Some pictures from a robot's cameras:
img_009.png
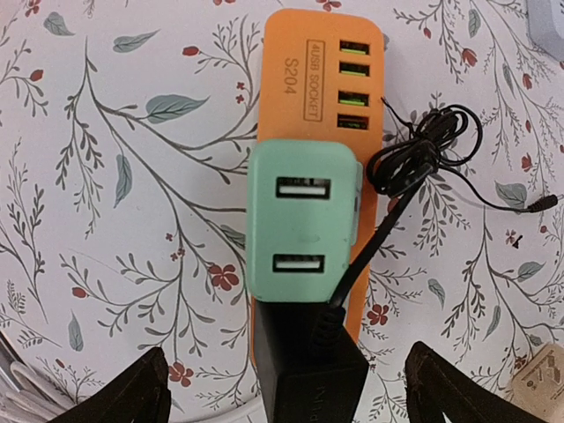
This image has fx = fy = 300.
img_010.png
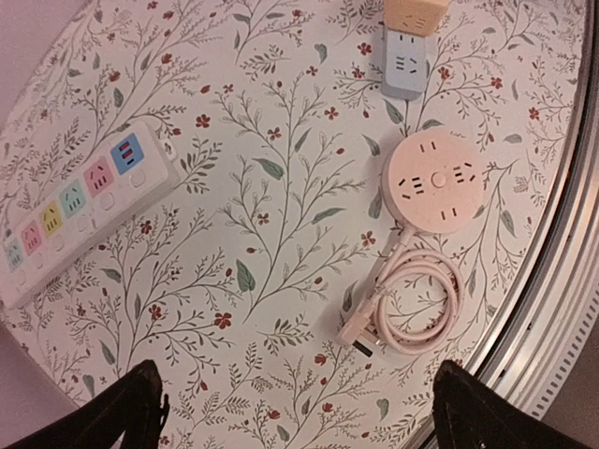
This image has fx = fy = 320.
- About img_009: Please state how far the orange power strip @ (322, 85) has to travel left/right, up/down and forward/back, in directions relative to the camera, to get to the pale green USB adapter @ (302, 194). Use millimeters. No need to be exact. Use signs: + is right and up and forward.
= (-9, -43, -16)
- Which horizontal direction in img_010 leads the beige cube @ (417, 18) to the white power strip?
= left
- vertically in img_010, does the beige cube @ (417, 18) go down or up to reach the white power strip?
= down
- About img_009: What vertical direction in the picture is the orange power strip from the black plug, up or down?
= up
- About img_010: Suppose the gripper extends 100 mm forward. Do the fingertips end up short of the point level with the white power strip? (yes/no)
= Yes
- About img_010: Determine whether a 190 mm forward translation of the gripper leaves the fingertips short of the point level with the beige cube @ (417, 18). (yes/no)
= Yes
